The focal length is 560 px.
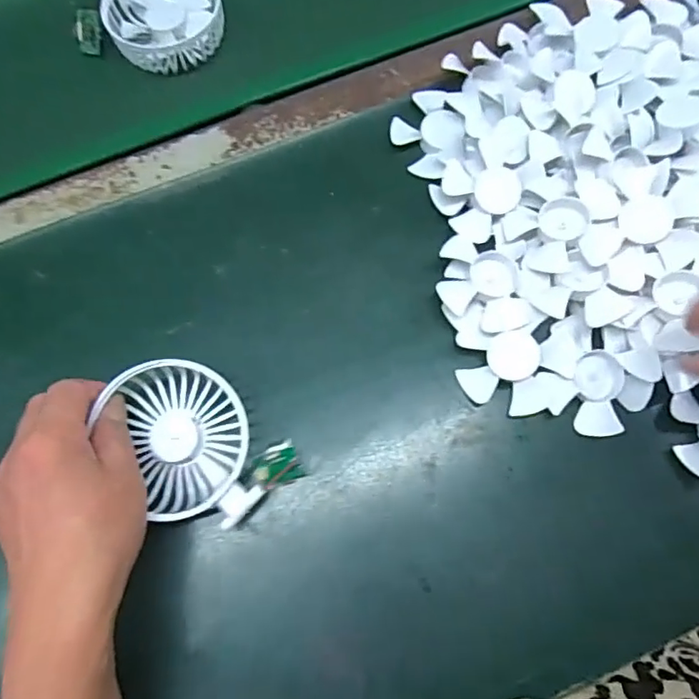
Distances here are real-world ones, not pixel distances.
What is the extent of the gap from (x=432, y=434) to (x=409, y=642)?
0.12 metres

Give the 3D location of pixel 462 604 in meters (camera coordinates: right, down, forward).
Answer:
(0.067, 0.150, 0.335)

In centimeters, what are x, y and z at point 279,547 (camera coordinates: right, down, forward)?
(-4.2, 12.0, 34.2)

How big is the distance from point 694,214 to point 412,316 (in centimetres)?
19.1

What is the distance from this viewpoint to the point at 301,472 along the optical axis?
35.6 cm

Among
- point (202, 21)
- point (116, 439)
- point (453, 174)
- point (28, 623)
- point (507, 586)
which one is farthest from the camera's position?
point (202, 21)

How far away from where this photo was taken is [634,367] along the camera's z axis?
1.151ft

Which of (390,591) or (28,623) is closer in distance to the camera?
(28,623)

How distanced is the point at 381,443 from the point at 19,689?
21.8 cm

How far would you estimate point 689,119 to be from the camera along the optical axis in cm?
38.3

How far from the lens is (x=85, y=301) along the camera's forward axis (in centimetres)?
38.5

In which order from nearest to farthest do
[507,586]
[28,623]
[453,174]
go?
[28,623]
[507,586]
[453,174]

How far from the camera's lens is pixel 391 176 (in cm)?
40.7

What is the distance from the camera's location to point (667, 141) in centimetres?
37.8

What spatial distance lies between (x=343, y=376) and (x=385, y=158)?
0.540 feet

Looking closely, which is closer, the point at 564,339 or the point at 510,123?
the point at 564,339

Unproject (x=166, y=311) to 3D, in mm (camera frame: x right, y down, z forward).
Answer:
(-125, -26, 384)

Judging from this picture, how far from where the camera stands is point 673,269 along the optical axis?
360 mm

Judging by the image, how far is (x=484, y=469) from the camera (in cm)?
35.7

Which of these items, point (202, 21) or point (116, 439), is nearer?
point (116, 439)

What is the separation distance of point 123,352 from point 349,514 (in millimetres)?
183

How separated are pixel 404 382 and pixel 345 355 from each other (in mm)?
42

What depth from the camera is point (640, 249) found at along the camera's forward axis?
360 mm
